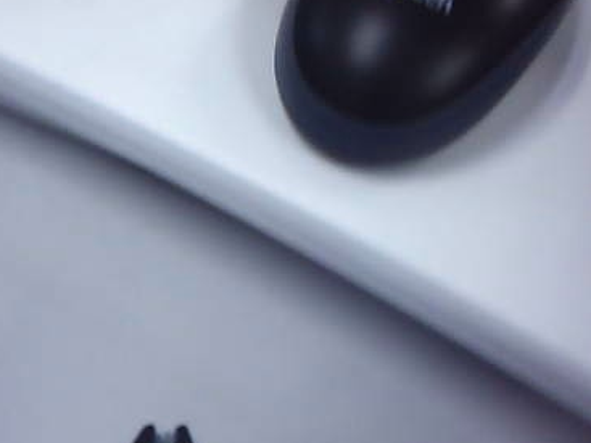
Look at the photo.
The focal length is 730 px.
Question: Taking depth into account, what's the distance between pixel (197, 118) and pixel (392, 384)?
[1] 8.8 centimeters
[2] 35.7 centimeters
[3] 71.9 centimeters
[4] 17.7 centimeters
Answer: 1

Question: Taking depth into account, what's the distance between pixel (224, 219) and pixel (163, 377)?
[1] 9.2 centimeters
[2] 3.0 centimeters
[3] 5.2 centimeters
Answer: 3

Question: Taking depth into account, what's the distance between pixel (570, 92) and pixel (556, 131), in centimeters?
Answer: 1.5 centimeters

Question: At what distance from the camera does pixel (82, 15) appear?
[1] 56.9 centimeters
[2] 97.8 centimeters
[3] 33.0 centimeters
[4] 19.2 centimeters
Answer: 4

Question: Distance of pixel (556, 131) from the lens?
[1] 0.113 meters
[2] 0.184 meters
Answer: 2

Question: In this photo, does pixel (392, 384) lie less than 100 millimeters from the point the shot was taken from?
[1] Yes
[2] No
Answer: 2

